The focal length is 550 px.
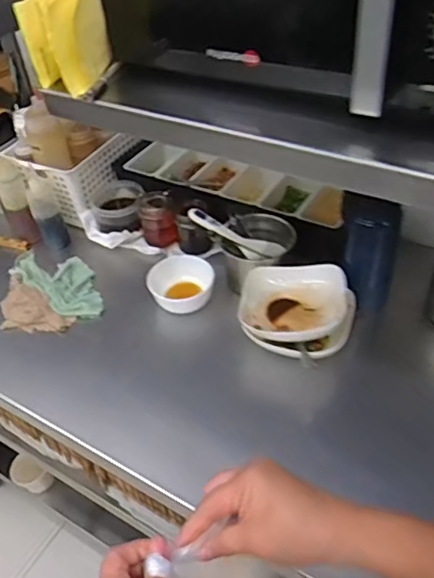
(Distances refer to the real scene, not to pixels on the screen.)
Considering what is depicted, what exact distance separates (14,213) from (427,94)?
2.617 feet

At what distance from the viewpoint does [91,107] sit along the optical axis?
62.6 centimetres

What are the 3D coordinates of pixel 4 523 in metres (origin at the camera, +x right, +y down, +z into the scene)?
(-0.597, 0.657, 1.537)

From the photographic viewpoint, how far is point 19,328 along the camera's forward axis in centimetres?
90.1

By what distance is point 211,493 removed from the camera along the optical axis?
0.42 m

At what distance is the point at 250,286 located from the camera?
845mm

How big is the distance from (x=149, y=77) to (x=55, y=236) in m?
0.46

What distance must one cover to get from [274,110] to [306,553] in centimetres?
42.3

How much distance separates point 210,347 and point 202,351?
0.01 metres

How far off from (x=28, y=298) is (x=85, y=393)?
0.715 ft

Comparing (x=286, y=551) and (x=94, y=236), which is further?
(x=94, y=236)

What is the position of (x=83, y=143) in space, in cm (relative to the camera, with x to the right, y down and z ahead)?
(-25.8, -28.0, 105.0)

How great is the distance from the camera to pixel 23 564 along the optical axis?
147.6 cm

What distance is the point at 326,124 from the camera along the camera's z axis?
553mm

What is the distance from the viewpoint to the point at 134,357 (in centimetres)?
86.0

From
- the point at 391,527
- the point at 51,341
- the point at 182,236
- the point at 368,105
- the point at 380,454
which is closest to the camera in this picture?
the point at 391,527

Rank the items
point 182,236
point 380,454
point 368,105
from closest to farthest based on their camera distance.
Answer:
point 368,105, point 380,454, point 182,236

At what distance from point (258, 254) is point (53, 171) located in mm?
417

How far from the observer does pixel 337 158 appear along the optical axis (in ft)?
1.63

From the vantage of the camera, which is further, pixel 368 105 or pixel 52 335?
pixel 52 335

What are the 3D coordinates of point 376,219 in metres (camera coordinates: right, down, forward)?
(0.217, -0.094, 0.749)

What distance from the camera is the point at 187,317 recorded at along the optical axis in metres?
0.90

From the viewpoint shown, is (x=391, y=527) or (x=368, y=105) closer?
(x=391, y=527)
